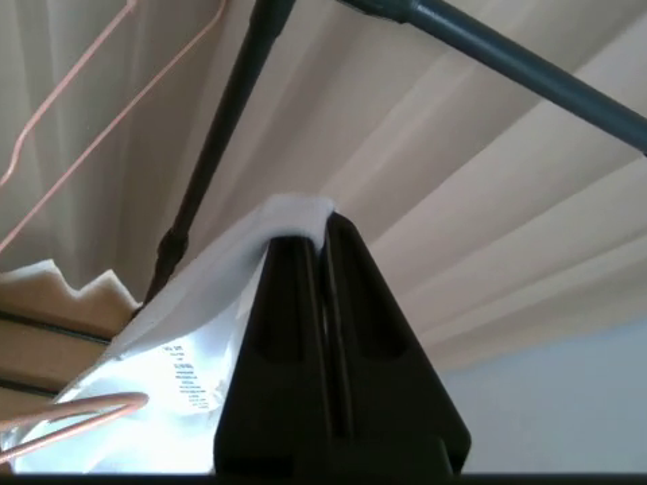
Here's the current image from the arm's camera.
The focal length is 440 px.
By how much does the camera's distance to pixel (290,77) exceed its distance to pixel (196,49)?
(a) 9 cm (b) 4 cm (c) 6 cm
(a) 9 cm
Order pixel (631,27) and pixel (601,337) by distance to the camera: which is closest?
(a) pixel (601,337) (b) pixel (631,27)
(b) pixel (631,27)
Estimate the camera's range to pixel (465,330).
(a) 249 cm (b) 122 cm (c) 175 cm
(b) 122 cm
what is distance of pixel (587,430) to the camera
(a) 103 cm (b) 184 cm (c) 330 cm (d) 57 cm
(a) 103 cm
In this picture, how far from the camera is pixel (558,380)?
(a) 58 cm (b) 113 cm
(b) 113 cm
